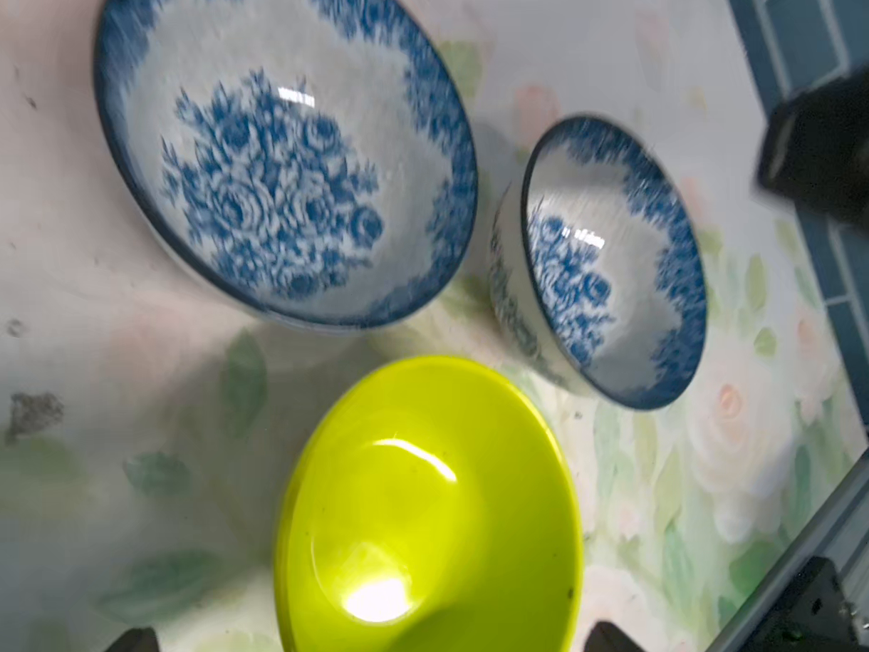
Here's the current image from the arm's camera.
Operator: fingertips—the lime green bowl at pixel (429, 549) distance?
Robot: Close to 3.7 inches.
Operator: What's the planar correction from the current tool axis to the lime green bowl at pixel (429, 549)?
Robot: It's 0.9 inches right and 2.2 inches down in the gripper's frame.
